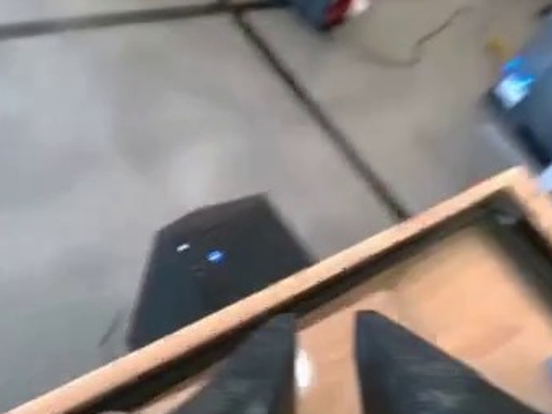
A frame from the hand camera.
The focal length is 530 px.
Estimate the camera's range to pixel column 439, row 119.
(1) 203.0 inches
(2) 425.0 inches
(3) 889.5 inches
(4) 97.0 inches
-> 4
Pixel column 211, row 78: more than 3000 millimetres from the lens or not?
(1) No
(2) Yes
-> 1
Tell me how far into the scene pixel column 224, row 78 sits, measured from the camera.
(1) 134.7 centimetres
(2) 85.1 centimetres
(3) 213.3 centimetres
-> 3
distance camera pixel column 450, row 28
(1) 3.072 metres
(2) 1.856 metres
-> 1
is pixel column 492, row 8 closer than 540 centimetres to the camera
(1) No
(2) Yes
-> 2
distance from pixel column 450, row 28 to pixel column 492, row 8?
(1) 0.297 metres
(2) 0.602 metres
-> 2
